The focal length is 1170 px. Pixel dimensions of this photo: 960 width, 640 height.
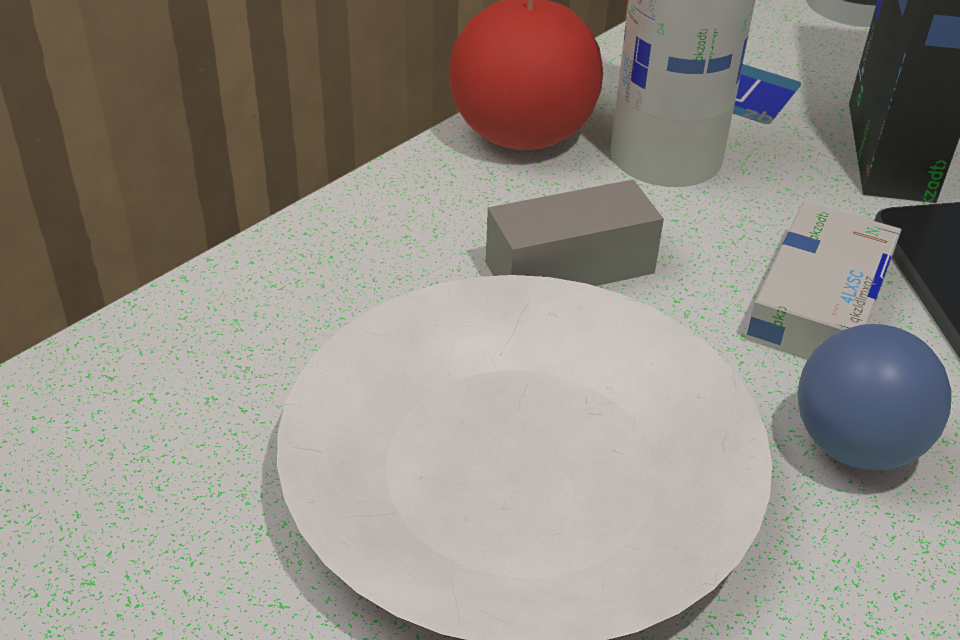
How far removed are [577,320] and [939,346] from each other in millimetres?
164

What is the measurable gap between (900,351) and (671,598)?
0.130 m

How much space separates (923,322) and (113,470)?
35.7cm

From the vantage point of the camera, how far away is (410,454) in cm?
45.9

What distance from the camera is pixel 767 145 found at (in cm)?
63.5

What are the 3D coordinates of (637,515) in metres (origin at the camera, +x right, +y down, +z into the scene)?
(0.059, 0.074, 0.439)

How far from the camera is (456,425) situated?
18.53 inches

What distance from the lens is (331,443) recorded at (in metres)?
0.449

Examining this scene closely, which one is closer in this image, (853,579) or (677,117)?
(853,579)

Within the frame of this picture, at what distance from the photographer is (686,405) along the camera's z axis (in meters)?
0.470

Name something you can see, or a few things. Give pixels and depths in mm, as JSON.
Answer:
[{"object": "block", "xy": [576, 235], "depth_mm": 519}, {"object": "box", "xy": [821, 279], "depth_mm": 515}]

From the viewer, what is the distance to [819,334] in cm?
49.9

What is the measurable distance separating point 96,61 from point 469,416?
0.555m

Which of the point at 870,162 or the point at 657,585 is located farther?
the point at 870,162

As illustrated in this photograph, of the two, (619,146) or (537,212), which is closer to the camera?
(537,212)

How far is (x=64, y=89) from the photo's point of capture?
0.878 metres

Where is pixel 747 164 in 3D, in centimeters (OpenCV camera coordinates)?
(14.2, -8.3, 62.1)

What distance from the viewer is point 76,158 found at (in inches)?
36.07
